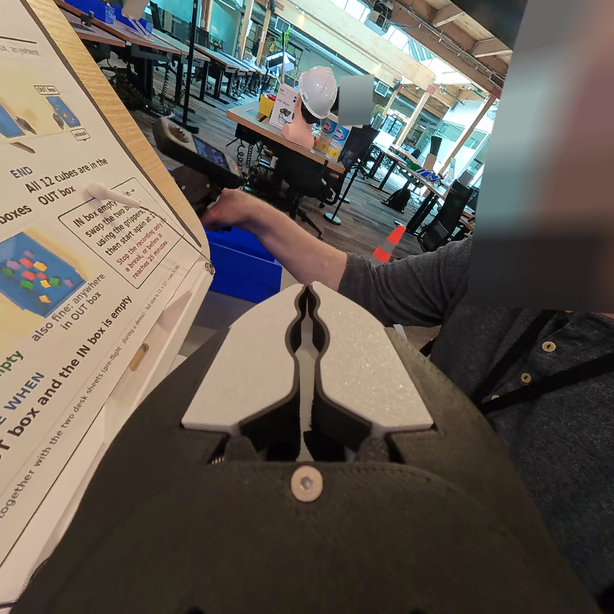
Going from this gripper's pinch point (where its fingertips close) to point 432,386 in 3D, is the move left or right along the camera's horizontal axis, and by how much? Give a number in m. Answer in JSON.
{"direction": "right", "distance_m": 0.035}

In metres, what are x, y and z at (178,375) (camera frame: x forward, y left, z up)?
(0.076, 0.038, -0.020)

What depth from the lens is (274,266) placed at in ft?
1.381

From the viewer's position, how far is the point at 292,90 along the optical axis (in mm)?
1602

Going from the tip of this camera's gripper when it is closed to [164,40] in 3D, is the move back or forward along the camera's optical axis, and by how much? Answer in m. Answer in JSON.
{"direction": "forward", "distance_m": 2.861}

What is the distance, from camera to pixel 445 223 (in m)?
2.533

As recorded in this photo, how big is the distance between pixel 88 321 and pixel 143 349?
0.036 m

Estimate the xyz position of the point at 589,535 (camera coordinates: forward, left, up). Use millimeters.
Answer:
(222, -244, -198)

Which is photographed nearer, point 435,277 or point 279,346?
point 279,346

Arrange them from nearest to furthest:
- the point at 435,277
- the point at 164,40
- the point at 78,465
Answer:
the point at 78,465 < the point at 435,277 < the point at 164,40

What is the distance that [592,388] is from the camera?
0.839ft

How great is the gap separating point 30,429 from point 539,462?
0.411 metres

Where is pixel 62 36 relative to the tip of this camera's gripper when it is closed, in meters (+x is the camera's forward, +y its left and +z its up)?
(0.031, 0.166, 0.172)

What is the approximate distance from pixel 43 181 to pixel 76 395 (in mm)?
113

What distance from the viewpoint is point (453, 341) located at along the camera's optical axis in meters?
0.422

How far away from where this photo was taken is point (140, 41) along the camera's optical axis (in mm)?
2197

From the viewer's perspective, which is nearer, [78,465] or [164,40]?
[78,465]

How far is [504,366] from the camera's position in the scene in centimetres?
34.1

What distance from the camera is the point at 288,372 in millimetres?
77

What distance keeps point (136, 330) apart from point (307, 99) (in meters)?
1.668

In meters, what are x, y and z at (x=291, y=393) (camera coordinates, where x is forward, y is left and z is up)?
(0.071, 0.004, -0.024)

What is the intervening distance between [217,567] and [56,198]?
0.612ft

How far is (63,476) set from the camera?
105 mm

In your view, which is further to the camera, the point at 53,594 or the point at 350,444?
the point at 350,444

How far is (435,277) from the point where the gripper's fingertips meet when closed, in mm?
384

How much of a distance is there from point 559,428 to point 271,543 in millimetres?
359

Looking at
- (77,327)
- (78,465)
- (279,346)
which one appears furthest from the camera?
(77,327)
